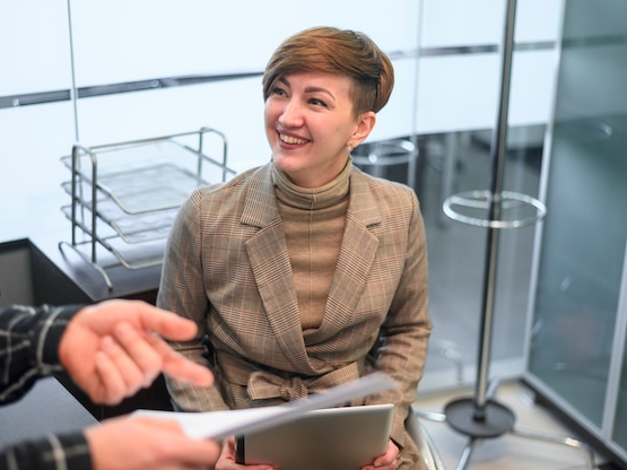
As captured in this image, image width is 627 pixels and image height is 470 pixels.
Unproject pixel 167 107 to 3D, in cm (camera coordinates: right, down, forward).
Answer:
(-39, -34, 267)

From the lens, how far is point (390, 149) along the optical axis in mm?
3235

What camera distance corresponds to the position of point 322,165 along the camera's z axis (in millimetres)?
2006

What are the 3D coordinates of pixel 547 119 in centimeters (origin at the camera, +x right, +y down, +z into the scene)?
(76, -38, 329)

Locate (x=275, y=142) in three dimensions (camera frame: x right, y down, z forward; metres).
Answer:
(-0.08, -0.18, 1.98)

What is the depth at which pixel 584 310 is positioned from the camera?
3283 millimetres

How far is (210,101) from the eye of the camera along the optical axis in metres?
2.73

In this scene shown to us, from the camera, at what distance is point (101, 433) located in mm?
1034

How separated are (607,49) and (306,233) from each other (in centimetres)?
142

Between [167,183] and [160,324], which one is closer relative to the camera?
[160,324]

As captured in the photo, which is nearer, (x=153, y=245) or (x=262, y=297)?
(x=262, y=297)

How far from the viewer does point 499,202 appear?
2.91 meters

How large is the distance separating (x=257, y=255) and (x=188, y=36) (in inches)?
35.4

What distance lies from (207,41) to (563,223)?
136 cm

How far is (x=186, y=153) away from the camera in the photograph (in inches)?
102

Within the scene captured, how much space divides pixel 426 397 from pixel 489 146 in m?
0.90

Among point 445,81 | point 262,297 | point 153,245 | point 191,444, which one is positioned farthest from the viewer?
point 445,81

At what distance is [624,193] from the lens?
3.05 meters

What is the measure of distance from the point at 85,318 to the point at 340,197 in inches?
37.0

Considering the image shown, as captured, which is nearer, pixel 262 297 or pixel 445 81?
pixel 262 297

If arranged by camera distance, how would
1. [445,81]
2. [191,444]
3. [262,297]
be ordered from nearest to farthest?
[191,444] < [262,297] < [445,81]

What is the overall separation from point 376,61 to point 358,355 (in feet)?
1.98

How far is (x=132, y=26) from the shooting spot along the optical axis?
8.47 feet
